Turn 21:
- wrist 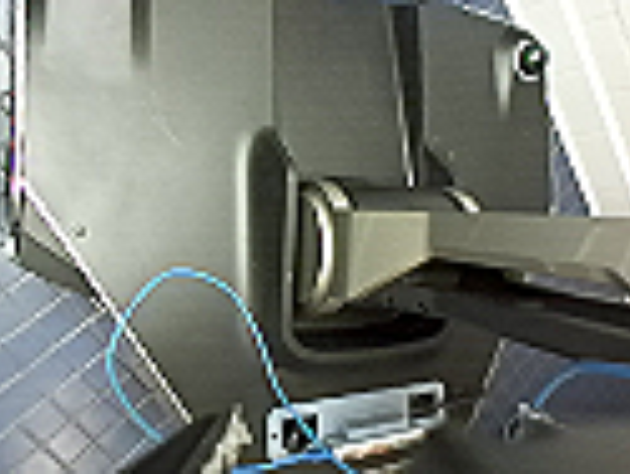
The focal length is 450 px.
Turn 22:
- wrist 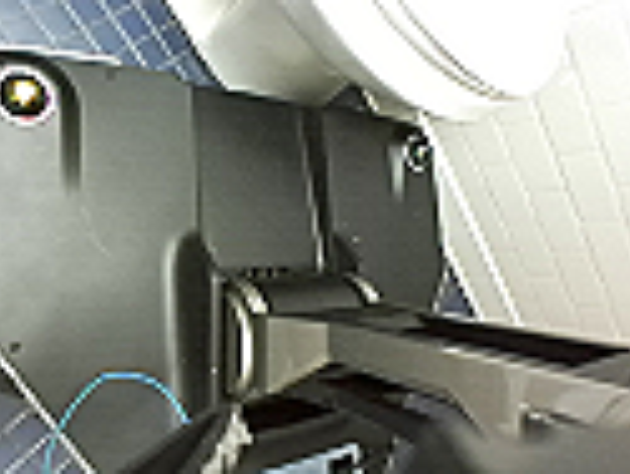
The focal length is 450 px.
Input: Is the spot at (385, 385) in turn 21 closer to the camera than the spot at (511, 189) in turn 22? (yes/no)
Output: yes
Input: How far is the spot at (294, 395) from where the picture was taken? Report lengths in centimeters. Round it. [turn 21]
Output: roughly 44 cm
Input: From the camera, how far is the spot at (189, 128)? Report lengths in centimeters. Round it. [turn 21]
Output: roughly 42 cm
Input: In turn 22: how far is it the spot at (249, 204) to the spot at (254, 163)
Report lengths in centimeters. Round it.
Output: roughly 6 cm
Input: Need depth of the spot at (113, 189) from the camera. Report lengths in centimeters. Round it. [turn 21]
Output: roughly 38 cm
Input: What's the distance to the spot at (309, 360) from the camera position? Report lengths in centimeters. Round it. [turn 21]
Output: roughly 43 cm
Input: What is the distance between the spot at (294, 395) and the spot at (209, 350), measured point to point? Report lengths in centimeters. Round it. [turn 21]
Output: roughly 10 cm
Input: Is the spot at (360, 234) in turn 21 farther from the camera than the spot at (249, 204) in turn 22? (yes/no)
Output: no
